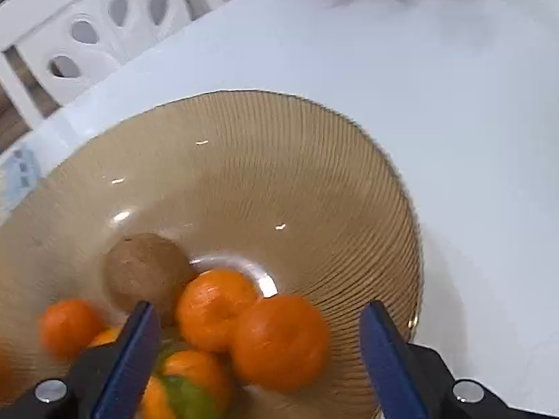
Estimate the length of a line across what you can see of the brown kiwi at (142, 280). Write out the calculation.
Real size ≈ 5.0 cm
Edge pixels: (124, 313), (166, 238)
Apparent size = √((166 − 124)² + (313 − 238)²) = 86 px
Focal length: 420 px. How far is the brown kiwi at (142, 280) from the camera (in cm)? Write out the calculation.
Distance = focal length × real size / apparent size = 420 × 5.0 / 86 = 24.4 cm
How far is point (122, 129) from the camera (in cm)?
28.7
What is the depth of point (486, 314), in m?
0.195
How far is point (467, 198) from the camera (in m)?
0.244
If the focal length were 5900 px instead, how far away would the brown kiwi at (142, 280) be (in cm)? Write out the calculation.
Distance = focal length × real size / apparent size = 5900 × 5.0 / 86 = 343.0 cm
